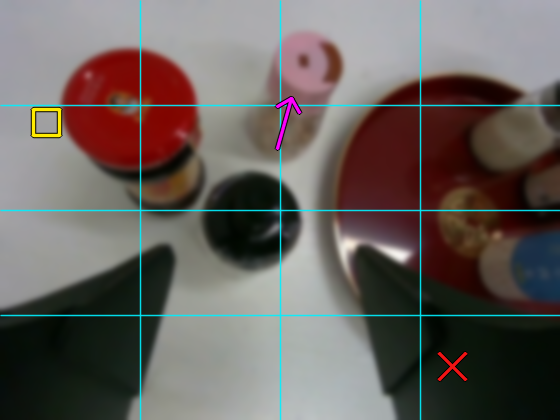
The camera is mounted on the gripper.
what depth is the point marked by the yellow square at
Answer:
about 294 mm
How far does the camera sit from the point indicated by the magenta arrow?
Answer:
about 233 mm
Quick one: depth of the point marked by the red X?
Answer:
about 70 mm
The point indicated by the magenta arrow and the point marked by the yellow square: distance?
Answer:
about 219 mm
